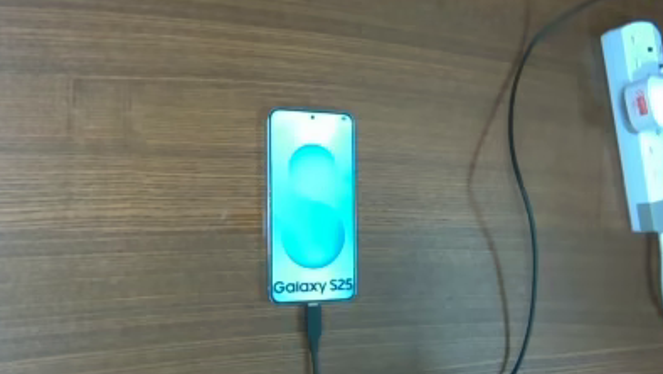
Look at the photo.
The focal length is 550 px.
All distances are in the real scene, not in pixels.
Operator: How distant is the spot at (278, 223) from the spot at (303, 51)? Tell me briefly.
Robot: I get 13.7 centimeters.
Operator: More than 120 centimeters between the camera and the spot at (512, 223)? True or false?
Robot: false
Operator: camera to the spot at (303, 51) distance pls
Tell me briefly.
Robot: Approximately 43.6 centimeters.
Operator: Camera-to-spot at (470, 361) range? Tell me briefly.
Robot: About 47.1 centimeters.
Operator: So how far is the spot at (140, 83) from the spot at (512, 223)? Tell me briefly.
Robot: It's about 33.9 centimeters.
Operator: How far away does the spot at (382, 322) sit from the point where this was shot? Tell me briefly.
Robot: I'd estimate 44.1 centimeters.
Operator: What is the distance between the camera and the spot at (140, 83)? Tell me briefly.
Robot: Roughly 38.4 centimeters.
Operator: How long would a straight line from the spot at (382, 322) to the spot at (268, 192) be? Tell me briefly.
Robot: approx 14.2 centimeters
